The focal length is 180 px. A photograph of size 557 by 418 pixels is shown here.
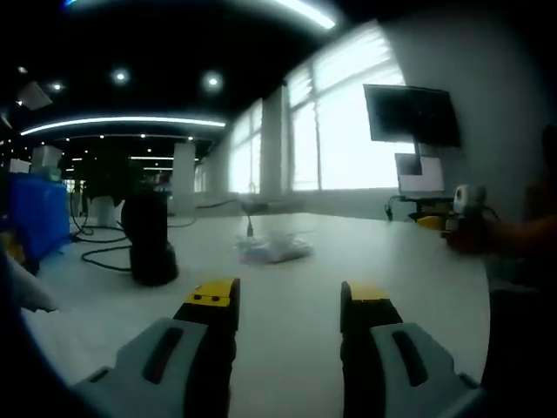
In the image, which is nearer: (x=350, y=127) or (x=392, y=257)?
(x=392, y=257)

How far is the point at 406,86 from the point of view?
0.75 meters

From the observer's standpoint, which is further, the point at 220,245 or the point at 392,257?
the point at 220,245

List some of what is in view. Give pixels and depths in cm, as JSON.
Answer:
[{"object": "white table", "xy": [287, 321], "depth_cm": 18.0}, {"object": "sheet goods", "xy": [276, 251], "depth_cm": 38.4}, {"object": "black scanner", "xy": [150, 251], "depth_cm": 22.2}]

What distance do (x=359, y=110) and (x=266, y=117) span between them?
1750 mm

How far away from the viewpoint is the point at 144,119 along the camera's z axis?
255.2 cm

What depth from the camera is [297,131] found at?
2242mm

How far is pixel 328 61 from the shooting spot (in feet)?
5.30

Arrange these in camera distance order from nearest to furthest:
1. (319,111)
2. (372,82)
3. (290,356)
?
(290,356) → (372,82) → (319,111)

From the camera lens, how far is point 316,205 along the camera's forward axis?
2044 millimetres

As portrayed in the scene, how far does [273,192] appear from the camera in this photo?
264.8cm

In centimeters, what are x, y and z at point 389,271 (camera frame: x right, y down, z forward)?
(18.8, 11.2, 27.7)

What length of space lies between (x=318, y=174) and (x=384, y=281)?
1.80 m

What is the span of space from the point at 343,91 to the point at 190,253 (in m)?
1.95

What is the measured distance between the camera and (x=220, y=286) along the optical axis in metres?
0.10

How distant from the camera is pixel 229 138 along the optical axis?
13.836 ft

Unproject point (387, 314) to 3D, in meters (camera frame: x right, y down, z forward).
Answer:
(0.048, 0.049, 0.065)

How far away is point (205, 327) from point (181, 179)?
5413 millimetres
